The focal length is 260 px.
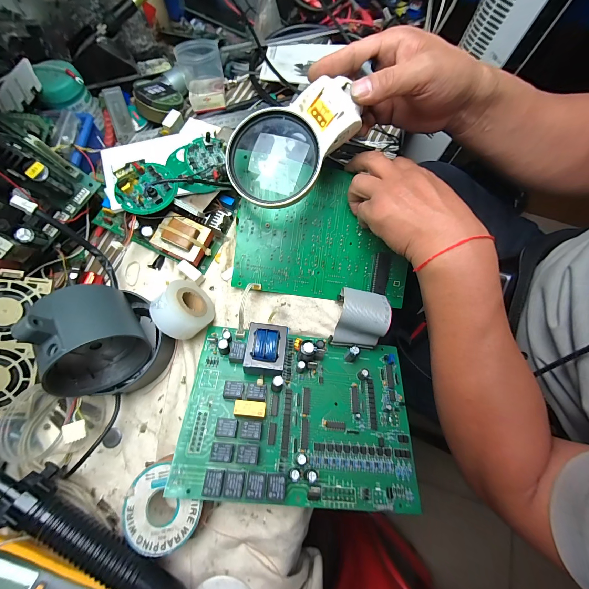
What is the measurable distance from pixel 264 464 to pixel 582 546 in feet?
0.746

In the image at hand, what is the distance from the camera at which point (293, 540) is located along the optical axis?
0.255 metres

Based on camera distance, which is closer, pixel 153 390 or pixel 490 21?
pixel 153 390

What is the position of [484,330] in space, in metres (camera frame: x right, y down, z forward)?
(0.156, 0.030, 0.215)

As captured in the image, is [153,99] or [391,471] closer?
[391,471]

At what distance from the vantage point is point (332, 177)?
12.67 inches

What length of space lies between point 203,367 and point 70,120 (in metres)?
0.361

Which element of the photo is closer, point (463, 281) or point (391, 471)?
point (463, 281)

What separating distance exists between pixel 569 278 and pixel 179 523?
1.482 ft

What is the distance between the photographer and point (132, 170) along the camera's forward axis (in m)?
0.302

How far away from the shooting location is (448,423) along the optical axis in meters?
0.243

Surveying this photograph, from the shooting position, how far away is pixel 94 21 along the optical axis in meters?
0.395

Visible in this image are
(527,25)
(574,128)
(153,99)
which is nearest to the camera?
(574,128)

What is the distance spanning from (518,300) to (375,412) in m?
0.225

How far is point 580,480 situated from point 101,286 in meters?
0.414

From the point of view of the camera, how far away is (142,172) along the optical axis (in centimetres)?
31.5

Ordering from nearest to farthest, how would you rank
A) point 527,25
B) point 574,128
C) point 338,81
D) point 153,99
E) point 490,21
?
point 338,81
point 574,128
point 153,99
point 527,25
point 490,21

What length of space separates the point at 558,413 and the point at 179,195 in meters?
0.500

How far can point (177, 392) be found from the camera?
0.289 m

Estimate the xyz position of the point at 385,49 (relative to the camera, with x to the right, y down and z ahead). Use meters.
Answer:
(0.083, -0.223, 0.238)

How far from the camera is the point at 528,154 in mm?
298

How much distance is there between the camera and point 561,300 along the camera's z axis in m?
0.277

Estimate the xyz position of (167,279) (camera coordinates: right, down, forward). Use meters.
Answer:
(-0.161, -0.019, 0.334)
